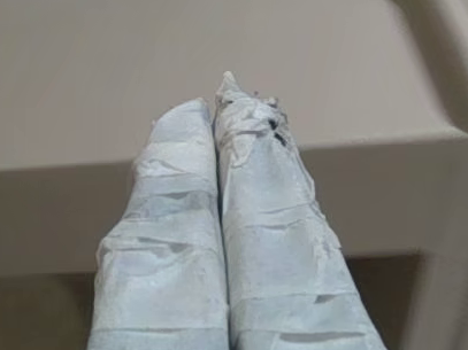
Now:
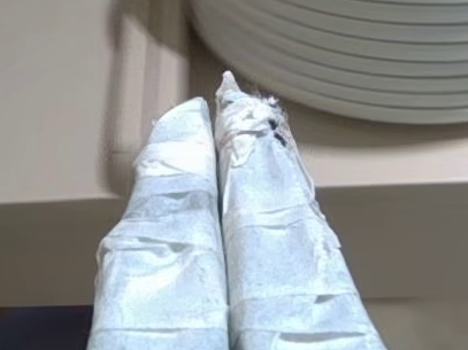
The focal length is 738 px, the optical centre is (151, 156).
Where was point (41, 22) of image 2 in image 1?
out of view
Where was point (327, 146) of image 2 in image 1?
out of view
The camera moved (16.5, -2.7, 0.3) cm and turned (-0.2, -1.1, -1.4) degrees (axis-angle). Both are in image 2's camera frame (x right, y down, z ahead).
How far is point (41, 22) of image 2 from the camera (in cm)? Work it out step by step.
In image 1: out of view, so can't triangulate
Depth by eye ≈ 45.0 cm
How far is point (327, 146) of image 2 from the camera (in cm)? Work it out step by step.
In image 1: out of view, so can't triangulate
Depth by eye ≈ 34.9 cm
